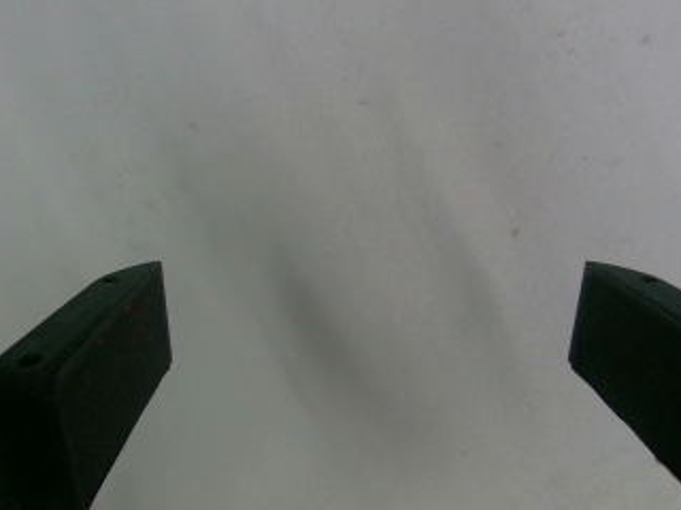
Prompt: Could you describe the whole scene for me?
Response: A plain, pale grey surface fills the view, marked by small dark specks and soft, shadowy diagonal bands. Two dark gripper jaws come in from the lower left and lower right. Nothing is held between them, and no separate object is lying on the surface.

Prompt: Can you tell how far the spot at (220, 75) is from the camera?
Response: 5.3 in

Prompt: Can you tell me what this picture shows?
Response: It shows a pale grey, lightly speckled surface with a dark gripper jaw reaching in from each side.

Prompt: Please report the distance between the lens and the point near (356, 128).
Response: 5.4 in

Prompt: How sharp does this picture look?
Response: Slightly soft and grainy

